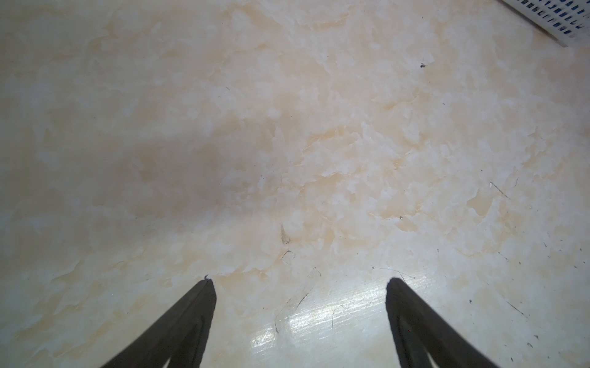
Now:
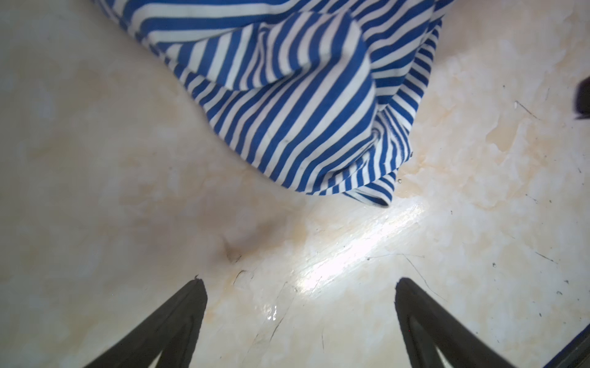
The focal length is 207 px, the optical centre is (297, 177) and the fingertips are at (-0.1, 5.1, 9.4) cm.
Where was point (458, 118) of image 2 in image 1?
[446, 185]
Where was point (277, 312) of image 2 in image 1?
[305, 287]
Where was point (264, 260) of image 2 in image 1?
[303, 247]
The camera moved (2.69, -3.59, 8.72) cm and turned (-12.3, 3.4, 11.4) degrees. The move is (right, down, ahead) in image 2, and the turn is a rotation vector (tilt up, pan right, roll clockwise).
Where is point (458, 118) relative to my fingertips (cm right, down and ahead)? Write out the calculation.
Match in image 1: (446, 185)
Lens distortion: small
Corrected for the turn = (446, 185) rotated by (12.3, -3.4, -11.4) degrees = (426, 113)
Disparity in x = 426 - 458 = -32 px
Pixels from centre = 426 - 297 = 129 px
Depth = (focal length * move right - pixels from centre * move ahead) / disparity = (207 * 2.69 - 129 * 8.72) / (-32) = (556.83 - 1124.88) / (-32) = -568.05 / (-32) = 17.8 cm
Right of the camera: about 14.0 cm
Down from the camera: about -4.8 cm
From the fingertips = (right, down, depth) - fingertips = (14.0, -4.8, 17.8) - (-0.1, 5.1, 9.4) = (14.1, -9.9, 8.4) cm
Between the fingers? no
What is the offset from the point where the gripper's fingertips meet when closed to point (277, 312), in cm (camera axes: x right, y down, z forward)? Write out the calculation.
Match in image 1: (305, 287)
Lens distortion: small
Corrected for the turn = (305, 287) rotated by (12.3, -3.4, -11.4) degrees = (308, 233)
Disparity in y = 233 - 312 = -79 px
Pixels from centre = 233 - 177 = 56 px
Depth = (focal length * move down - pixels from centre * move ahead) / disparity = (207 * (-3.59) - 56 * 8.72) / (-79) = (-743.13 - 488.32) / (-79) = -1231.45 / (-79) = 15.6 cm
Right of the camera: about -1.5 cm
Down from the camera: about 9.6 cm
From the fingertips = (right, down, depth) - fingertips = (-1.5, 9.6, 15.6) - (-0.1, 5.1, 9.4) = (-1.4, 4.5, 6.2) cm
Between the fingers? no
